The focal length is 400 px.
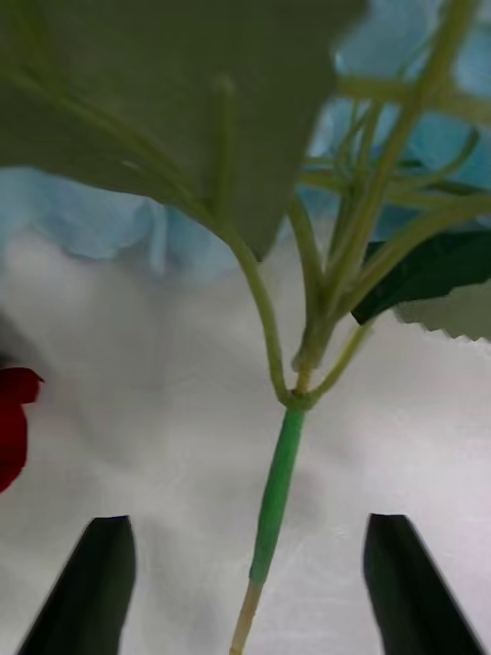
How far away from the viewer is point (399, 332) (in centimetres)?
11.4

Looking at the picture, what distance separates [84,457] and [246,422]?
0.165 feet

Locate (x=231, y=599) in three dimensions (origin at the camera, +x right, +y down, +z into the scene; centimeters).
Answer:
(-0.3, 8.5, 12.5)

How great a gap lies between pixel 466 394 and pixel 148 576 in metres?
0.11

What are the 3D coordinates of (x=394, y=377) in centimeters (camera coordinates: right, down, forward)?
(4.5, 1.4, 11.6)

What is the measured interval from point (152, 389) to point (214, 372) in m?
0.02

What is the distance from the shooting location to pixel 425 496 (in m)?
0.12

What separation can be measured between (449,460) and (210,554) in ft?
0.26

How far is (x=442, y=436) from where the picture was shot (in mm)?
118

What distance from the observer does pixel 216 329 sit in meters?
0.12

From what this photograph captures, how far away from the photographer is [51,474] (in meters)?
0.12

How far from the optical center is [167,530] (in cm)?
12.3

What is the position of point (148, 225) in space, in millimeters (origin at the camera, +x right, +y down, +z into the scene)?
(-26, -29, 112)

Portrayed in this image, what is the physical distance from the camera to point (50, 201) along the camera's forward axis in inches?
4.35

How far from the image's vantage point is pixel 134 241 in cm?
11.3

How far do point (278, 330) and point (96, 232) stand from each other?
5.8 cm

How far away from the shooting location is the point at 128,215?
0.11 m
